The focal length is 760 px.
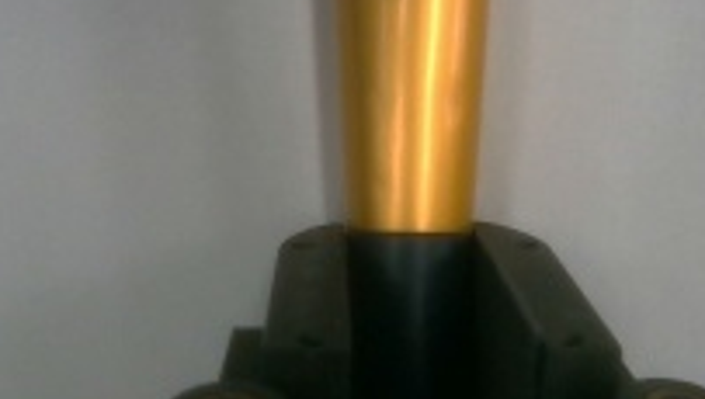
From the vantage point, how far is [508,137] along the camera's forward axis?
0.357ft

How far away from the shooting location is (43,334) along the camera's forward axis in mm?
107

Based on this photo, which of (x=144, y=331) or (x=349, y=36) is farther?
(x=144, y=331)

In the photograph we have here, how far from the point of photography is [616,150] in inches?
4.31

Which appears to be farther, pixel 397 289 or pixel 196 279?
pixel 196 279

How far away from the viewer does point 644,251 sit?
0.359ft

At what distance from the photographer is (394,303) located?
8.4cm

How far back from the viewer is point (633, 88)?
109 millimetres

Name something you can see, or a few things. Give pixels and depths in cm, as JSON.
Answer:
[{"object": "makeup brush", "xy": [411, 43], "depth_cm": 8.2}]

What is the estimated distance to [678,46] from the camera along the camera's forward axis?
110 mm

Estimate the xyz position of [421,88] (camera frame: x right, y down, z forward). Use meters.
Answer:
(0.007, -0.012, 0.082)

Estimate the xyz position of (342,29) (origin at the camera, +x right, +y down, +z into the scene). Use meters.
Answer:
(-0.001, -0.019, 0.086)

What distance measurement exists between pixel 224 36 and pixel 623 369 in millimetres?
69

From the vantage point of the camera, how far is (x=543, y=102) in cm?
10.9

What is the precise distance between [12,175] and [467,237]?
66mm

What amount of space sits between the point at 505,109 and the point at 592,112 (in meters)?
0.012

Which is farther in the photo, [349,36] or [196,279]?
[196,279]
